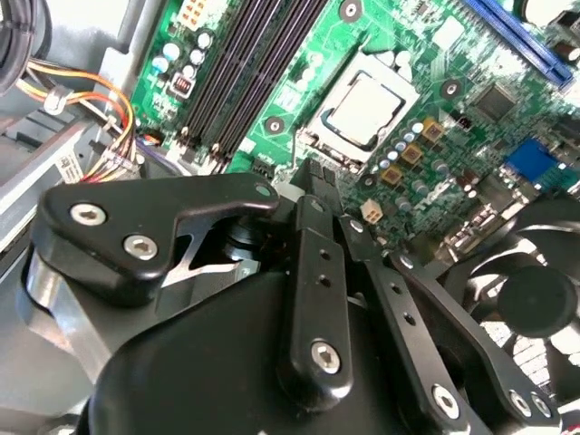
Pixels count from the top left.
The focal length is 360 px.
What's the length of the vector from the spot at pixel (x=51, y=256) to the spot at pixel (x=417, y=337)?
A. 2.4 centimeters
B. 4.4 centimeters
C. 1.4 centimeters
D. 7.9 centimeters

D

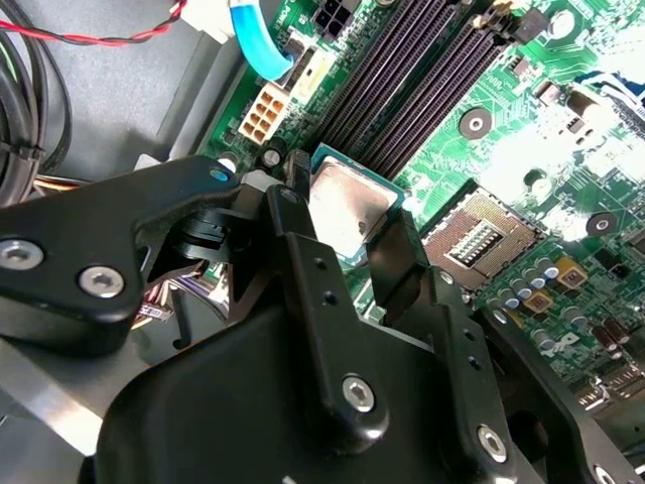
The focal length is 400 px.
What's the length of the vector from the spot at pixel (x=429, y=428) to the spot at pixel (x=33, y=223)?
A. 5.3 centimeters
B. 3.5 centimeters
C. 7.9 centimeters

C

